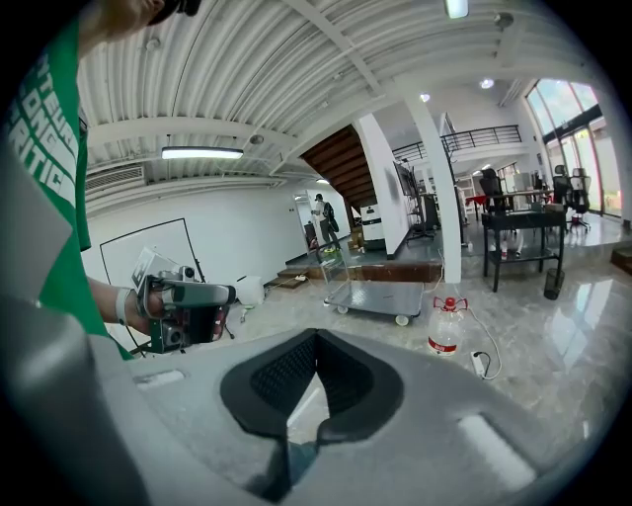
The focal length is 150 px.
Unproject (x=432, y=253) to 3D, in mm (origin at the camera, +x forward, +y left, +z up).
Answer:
(2023, -1796, 37)

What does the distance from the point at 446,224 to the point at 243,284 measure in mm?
3330

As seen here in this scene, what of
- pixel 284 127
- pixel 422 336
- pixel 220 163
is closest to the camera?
pixel 422 336

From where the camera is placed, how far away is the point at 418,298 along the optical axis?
4.272 feet

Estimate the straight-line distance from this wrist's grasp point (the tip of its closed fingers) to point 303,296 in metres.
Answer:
2.503

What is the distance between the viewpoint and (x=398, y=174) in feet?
7.848

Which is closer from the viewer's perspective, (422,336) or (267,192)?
(422,336)

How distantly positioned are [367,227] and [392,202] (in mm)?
724

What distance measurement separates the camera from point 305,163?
3193mm

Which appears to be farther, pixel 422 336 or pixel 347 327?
pixel 347 327

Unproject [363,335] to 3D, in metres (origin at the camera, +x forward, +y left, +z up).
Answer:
(1.313, -0.444, -0.770)

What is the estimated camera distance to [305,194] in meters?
4.761

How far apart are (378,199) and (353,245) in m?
1.900

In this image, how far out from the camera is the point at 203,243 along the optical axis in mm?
2590

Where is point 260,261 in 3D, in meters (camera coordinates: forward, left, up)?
(3.507, 1.407, -0.136)

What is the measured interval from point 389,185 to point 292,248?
116.26 inches

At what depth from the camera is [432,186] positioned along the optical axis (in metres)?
5.543

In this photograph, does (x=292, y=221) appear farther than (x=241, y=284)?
Yes

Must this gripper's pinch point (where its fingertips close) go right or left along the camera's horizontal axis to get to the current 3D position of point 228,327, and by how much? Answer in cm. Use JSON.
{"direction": "left", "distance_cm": 138.4}

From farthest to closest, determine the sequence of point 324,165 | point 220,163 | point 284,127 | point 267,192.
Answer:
point 267,192 → point 324,165 → point 220,163 → point 284,127

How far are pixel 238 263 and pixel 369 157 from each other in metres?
3.261

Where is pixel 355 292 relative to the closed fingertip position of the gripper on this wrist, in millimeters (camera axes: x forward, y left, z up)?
(1730, -476, -406)

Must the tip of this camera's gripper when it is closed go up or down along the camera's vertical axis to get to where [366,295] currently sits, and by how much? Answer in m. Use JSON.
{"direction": "down", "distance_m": 0.408}

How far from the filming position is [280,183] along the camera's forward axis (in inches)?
148.36

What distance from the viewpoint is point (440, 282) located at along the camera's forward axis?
5.554 feet

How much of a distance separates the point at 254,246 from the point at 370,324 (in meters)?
3.024

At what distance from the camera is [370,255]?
2.838m
